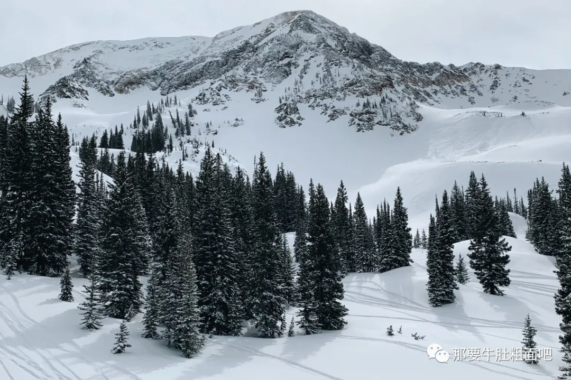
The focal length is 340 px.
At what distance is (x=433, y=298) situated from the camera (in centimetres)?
4097

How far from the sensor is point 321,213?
108 ft

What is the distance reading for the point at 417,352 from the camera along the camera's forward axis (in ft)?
77.6

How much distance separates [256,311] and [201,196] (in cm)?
1312

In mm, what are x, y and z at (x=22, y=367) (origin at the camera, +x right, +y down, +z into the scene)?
(-13314, 9010, 17281)

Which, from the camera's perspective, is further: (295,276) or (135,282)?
(295,276)

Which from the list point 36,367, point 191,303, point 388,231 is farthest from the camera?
point 388,231

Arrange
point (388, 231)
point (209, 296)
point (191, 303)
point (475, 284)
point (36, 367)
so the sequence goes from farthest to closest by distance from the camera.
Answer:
point (388, 231) → point (475, 284) → point (209, 296) → point (191, 303) → point (36, 367)

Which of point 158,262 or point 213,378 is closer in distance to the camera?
point 213,378

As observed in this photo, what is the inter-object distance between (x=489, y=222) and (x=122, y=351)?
42.3m

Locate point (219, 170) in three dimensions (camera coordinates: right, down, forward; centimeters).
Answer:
(-935, -278, 4841)

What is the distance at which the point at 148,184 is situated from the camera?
56.8 meters

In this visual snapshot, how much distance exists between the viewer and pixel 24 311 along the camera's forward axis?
78.5ft

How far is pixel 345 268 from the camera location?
2474 inches

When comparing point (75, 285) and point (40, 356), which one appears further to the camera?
point (75, 285)

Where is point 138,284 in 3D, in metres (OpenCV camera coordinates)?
(-13.22, 8.45, 30.59)

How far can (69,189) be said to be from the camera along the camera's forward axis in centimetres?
3766

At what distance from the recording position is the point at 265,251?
31188mm

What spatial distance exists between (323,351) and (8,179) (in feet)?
117

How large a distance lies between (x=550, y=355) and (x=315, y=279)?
1772 cm

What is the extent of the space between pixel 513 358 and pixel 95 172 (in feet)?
231

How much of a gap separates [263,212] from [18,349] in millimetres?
19552

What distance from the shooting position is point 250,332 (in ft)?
105
